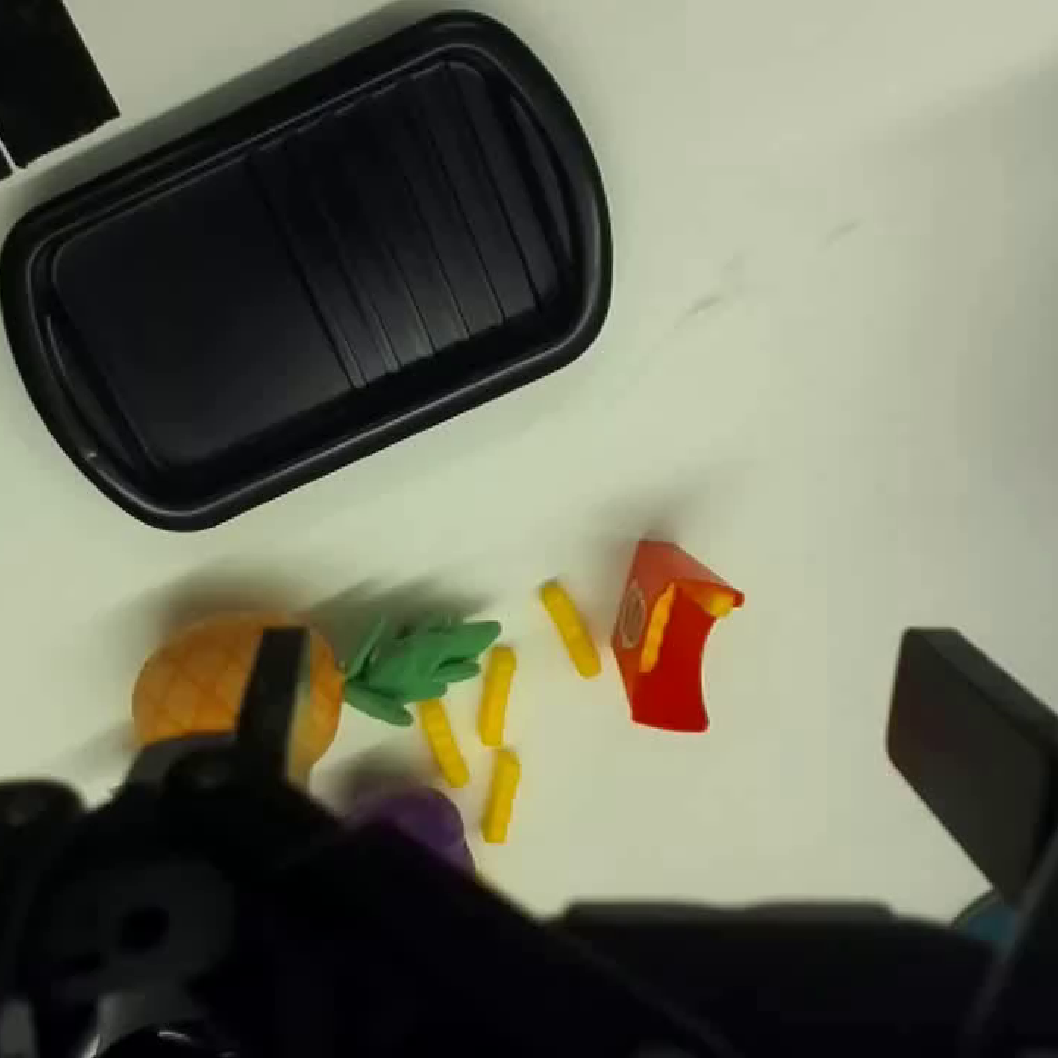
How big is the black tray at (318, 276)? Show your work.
Physical size ≈ 26.2 cm
Edge pixels: (36, 407), (589, 148)
Size in the image = √((589 − 36)² + (407 − 148)²) = 611 px
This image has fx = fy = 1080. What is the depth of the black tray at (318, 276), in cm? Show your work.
Depth = focal length × physical size ÷ size in the image = 1080 × 26.2 ÷ 611 = 46.3 cm
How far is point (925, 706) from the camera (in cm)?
15.0
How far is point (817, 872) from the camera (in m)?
0.628
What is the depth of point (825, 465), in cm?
53.3
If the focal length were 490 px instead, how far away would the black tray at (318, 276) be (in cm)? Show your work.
Depth = focal length × physical size ÷ size in the image = 490 × 26.2 ÷ 611 = 21.0 cm
